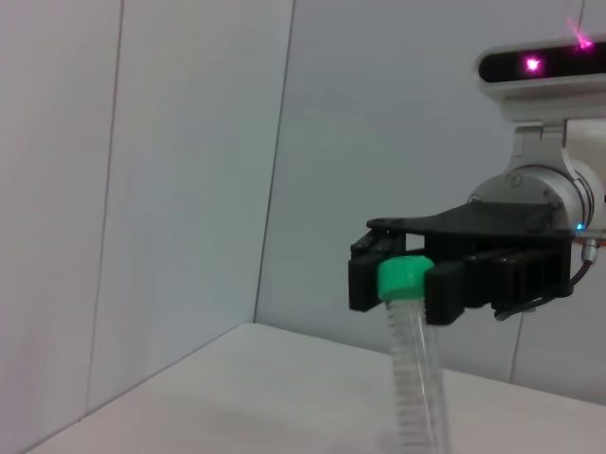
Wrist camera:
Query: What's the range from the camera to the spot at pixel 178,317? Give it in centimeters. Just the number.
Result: 68.6
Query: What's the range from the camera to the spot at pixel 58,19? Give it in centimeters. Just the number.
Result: 42.6
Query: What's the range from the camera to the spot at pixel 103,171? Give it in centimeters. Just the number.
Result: 50.7
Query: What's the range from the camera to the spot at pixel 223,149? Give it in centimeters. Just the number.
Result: 70.8
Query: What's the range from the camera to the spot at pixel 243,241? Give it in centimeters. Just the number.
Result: 81.6
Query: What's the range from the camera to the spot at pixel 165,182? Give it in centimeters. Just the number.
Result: 60.2
